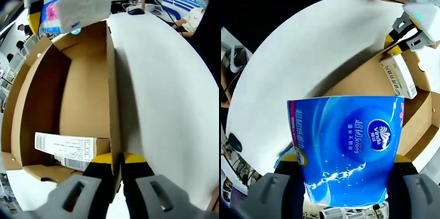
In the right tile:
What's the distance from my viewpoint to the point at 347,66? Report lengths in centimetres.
Approx. 21.6 cm.
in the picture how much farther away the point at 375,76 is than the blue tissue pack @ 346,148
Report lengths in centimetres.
Approx. 16.2 cm.
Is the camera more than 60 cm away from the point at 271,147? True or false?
False.
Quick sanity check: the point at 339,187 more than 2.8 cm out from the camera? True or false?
True.
